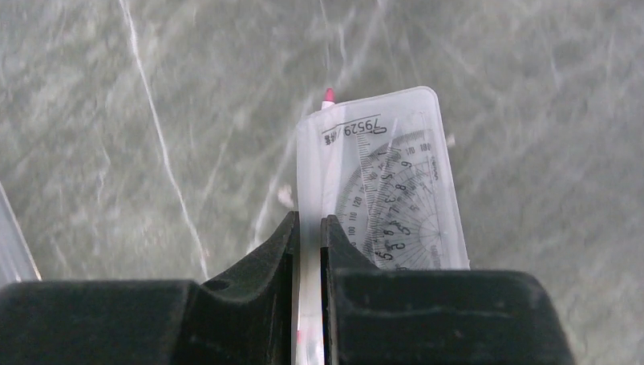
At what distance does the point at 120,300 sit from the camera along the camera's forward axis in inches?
1.31

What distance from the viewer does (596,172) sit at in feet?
0.459

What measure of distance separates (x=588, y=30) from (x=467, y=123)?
60mm

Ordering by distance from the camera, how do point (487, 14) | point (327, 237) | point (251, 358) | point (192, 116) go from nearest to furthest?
point (251, 358) → point (327, 237) → point (487, 14) → point (192, 116)

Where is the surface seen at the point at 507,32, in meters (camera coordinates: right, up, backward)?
(0.078, 0.063, -0.143)

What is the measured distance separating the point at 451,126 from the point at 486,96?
1.9 cm

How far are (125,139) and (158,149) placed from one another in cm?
1.9

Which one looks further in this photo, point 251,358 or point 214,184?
point 214,184

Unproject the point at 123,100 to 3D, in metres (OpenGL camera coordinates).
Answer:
(-0.099, 0.041, -0.173)

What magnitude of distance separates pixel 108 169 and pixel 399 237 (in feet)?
0.481

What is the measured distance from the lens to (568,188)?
142mm

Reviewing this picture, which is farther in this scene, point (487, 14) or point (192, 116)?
point (192, 116)

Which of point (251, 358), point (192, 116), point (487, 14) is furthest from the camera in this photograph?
point (192, 116)

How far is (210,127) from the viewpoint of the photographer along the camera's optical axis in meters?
0.166

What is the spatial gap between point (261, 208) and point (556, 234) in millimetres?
129

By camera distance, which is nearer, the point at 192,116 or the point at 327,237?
the point at 327,237

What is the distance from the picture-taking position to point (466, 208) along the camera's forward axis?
0.488ft

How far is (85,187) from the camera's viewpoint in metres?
0.178

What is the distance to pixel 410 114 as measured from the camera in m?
0.149

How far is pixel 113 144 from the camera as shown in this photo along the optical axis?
0.175 metres

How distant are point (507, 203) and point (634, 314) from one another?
6.7 cm

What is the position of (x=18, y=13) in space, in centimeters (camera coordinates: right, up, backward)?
(-15.7, 8.8, -18.0)

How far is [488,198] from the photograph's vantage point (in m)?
0.147
